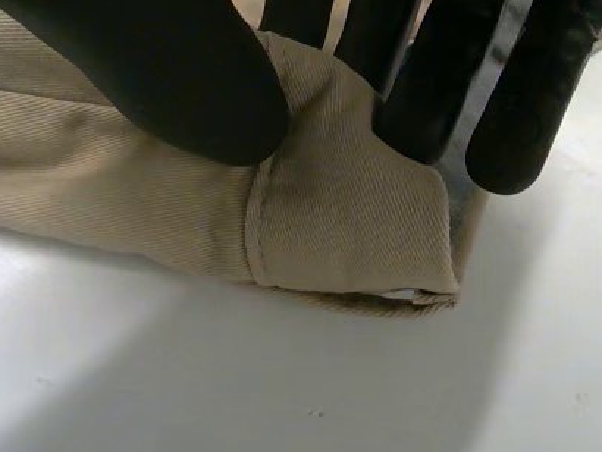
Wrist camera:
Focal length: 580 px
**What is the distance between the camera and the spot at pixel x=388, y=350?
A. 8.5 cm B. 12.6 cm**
B

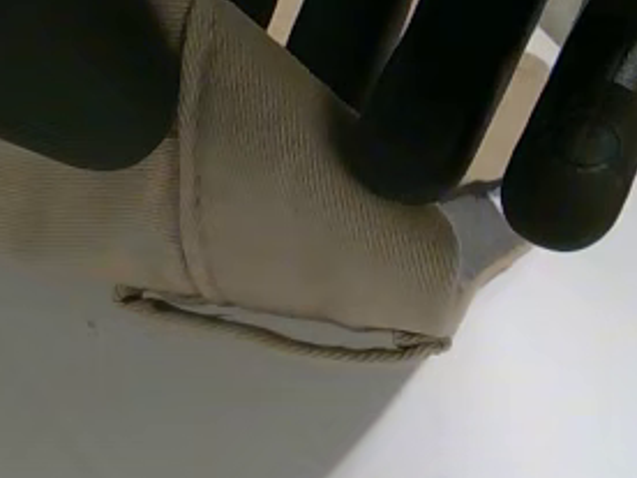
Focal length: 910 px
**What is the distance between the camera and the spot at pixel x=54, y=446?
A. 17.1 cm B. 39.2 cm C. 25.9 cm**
A

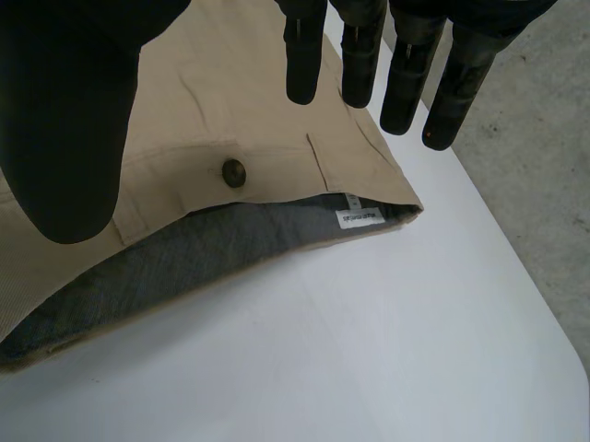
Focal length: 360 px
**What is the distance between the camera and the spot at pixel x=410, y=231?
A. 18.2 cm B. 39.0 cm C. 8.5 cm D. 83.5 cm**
B

